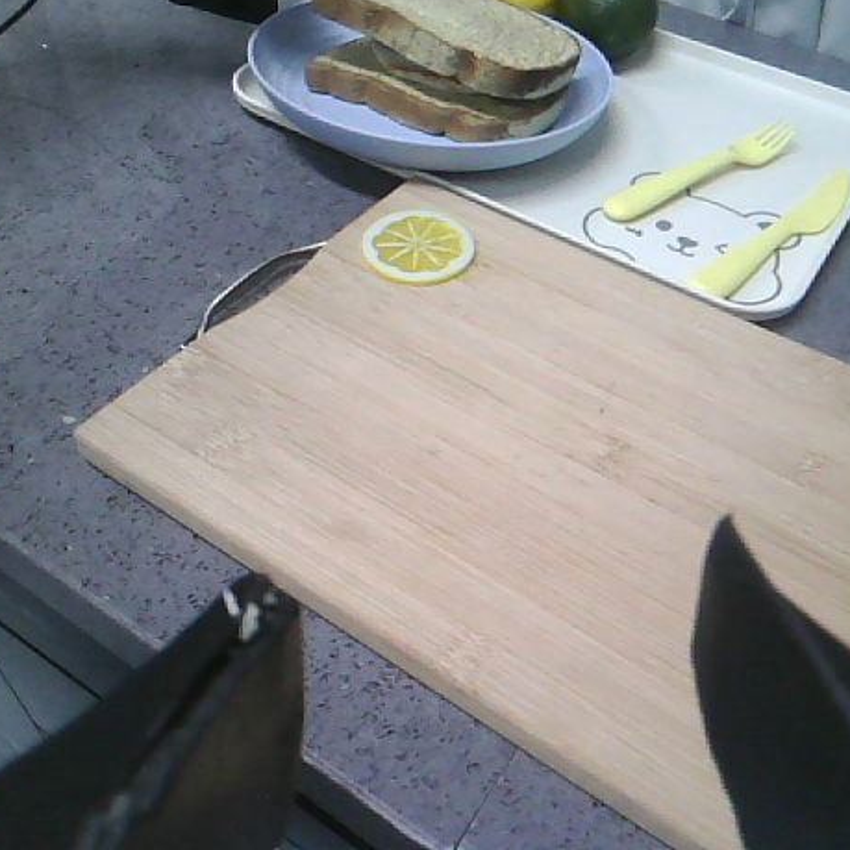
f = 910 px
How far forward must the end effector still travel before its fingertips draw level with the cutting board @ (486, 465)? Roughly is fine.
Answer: 24 centimetres
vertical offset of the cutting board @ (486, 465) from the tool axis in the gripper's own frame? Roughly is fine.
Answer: 9 centimetres down
